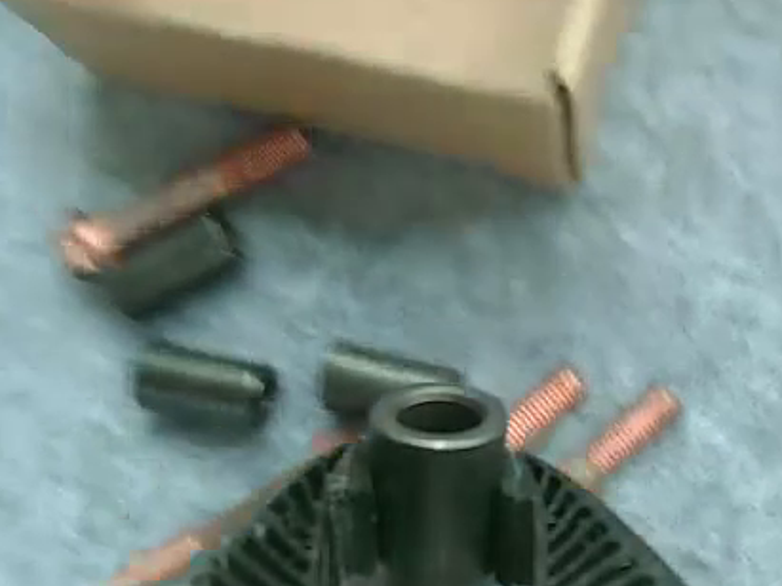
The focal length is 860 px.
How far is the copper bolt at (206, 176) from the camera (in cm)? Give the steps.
Physical size: about 7.2 cm
Opposite edges: (60, 256), (295, 129)
Apparent size = sqrt((295 - 60)^2 + (256 - 129)^2) = 267 px
Distance from the camera = focal length * physical size / apparent size = 860 * 7.2 / 267 = 23.2 cm
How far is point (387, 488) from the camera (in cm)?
11.4
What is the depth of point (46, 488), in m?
0.23
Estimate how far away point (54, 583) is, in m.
0.23
